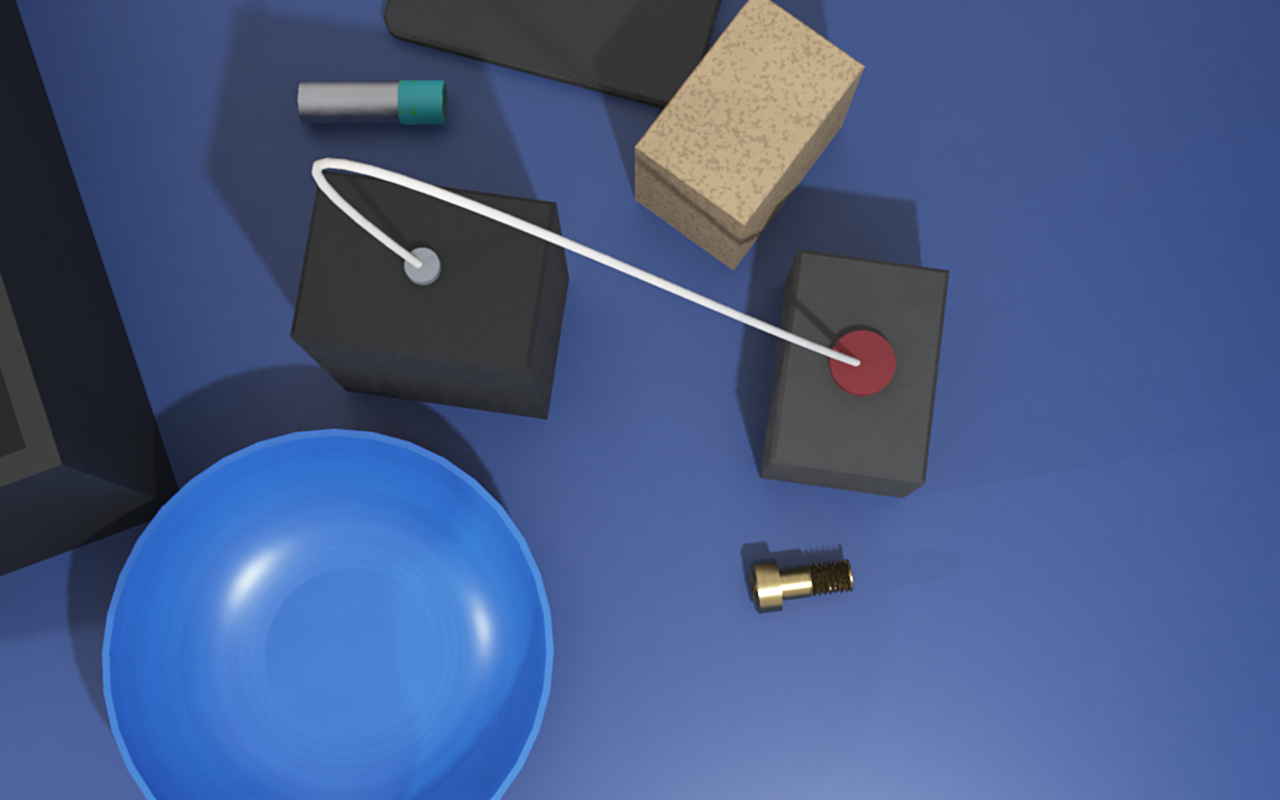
The battery at (372, 102) has a depth from the camera of 792 millimeters.
The range from the camera to the bolt at (795, 582) is 756 millimeters.
The bowl at (328, 630) has a depth from the camera of 768 millimeters.
Of the spot at pixel (428, 311) and the spot at pixel (308, 391), the one in front from the camera's view is the spot at pixel (428, 311).
Looking through the camera, the box at (744, 130) is about 724 millimeters away.
The distance between the lens and the spot at pixel (855, 542) is 779 millimeters.
The distance between the camera and the spot at pixel (937, 320) comes out to 730 millimeters.
Seen from the camera, the spot at pixel (390, 158) lies at a depth of 809 millimeters.
